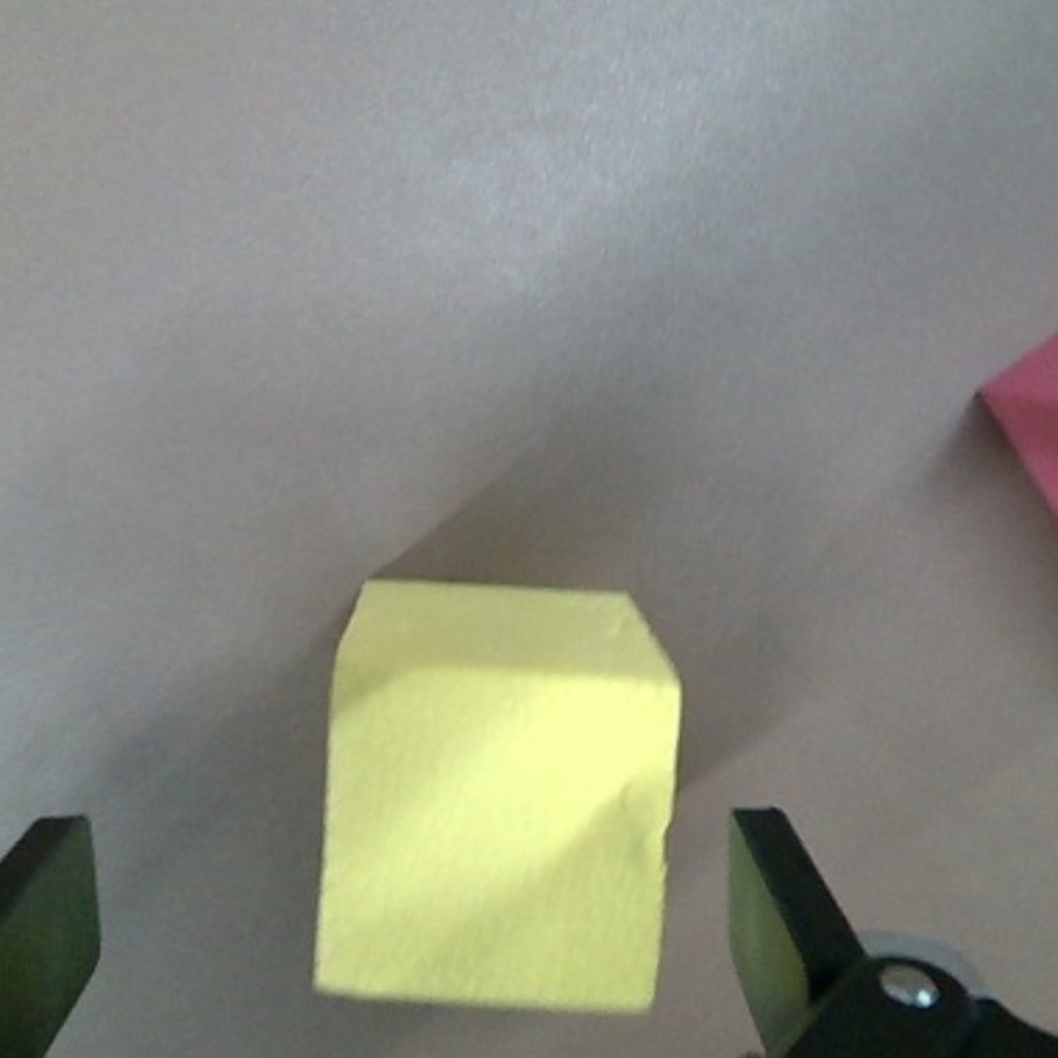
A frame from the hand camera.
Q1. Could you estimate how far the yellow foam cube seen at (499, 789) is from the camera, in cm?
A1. That's 17.6 cm.

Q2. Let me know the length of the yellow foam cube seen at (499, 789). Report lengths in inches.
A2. close to 3.1 in

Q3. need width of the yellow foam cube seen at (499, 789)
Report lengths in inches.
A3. I'd say 2.2 in.

